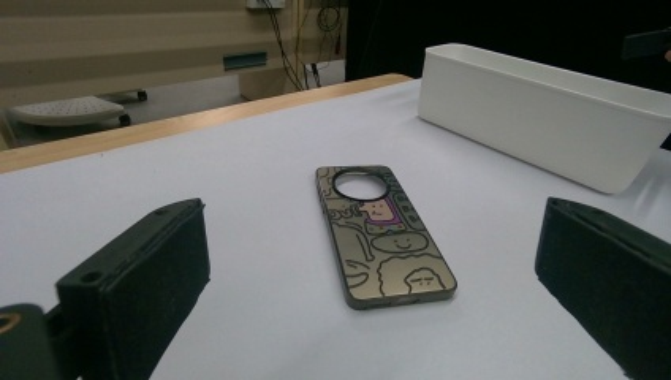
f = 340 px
| estimated 3D distance, pixel 453,219 to pixel 244,306 | 19.4 centimeters |
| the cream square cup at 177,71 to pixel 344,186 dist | no cream square cup in this image |
| depth to the phone case | 26.9 centimeters |
| the bin at 537,125 camera depth | 38.4 centimeters |
